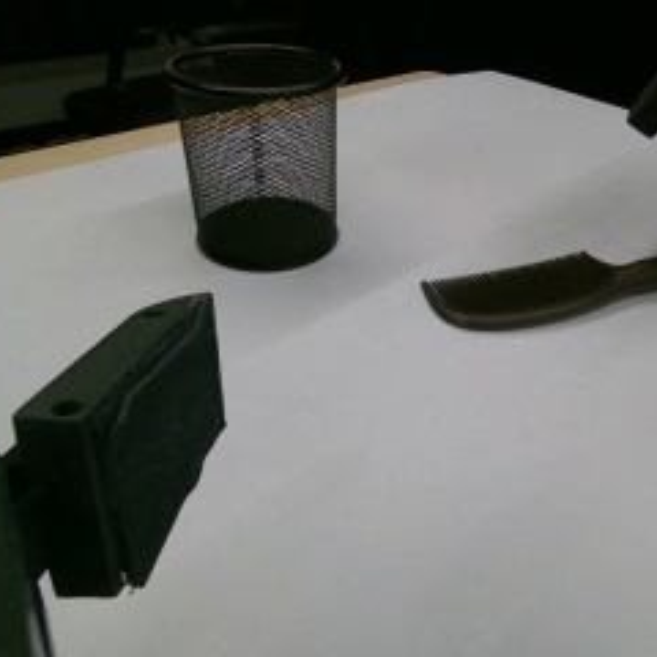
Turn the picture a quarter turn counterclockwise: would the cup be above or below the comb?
below
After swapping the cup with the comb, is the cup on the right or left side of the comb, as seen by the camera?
right
